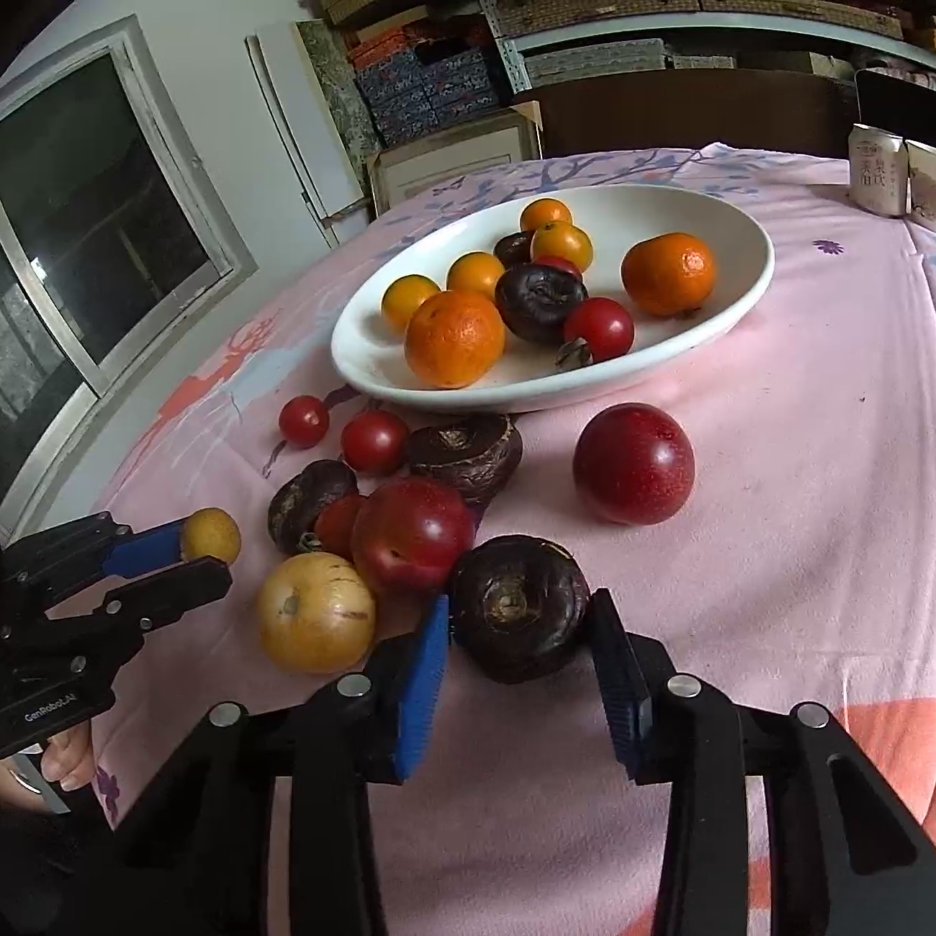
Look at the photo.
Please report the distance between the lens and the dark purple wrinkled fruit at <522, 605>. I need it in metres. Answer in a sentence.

The camera is separated from the dark purple wrinkled fruit at <522, 605> by 0.112 m.

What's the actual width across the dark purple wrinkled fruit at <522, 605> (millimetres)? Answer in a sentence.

The real-world width of the dark purple wrinkled fruit at <522, 605> is close to 36 mm.

